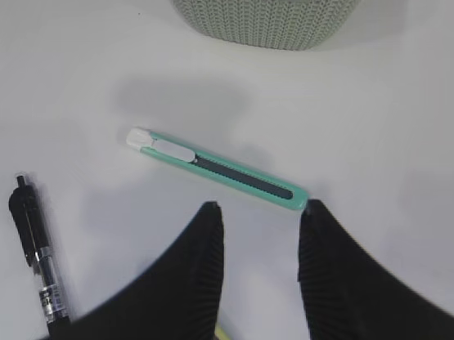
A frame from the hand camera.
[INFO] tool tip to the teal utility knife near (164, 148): 0.164 m.
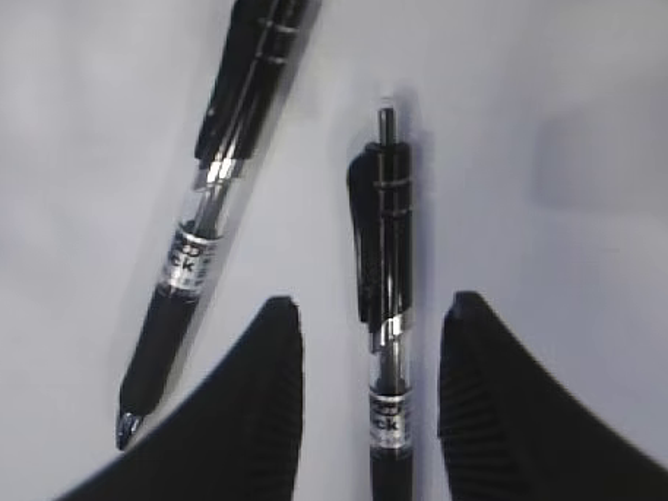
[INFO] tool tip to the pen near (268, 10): 0.079 m.
